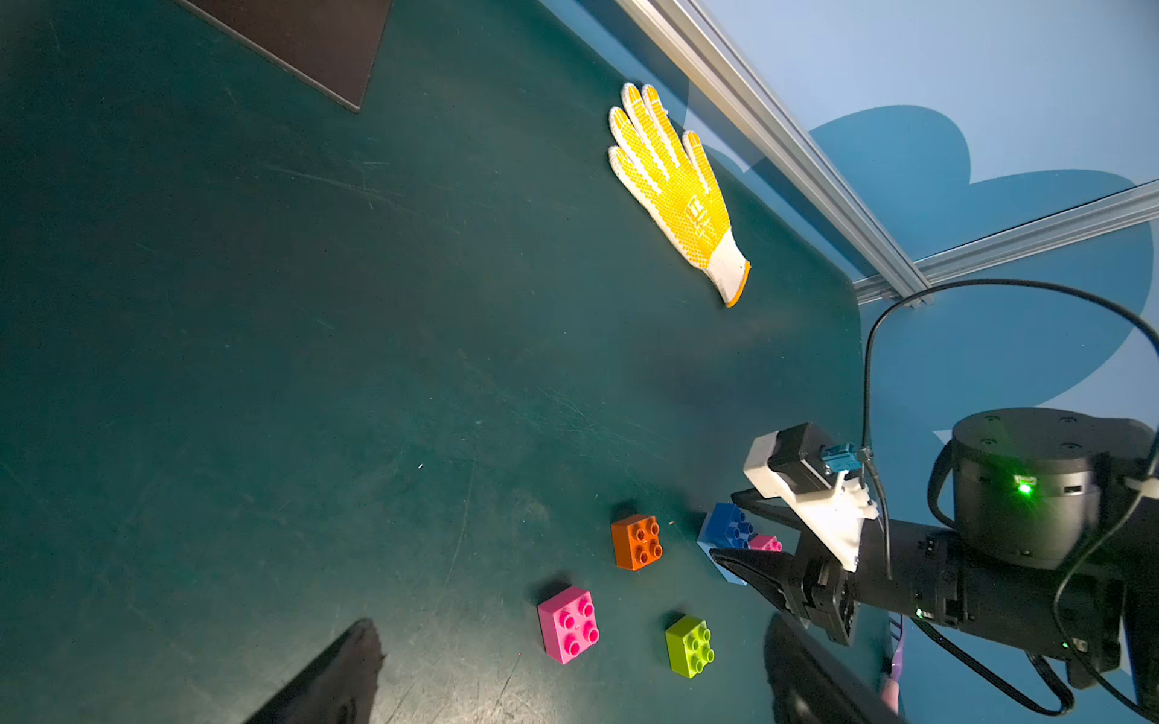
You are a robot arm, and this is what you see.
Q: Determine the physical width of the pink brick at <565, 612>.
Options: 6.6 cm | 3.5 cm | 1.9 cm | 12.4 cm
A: 3.5 cm
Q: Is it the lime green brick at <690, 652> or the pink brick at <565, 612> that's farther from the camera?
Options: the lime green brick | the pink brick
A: the lime green brick
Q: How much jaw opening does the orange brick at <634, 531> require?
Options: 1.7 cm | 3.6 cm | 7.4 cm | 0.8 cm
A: 3.6 cm
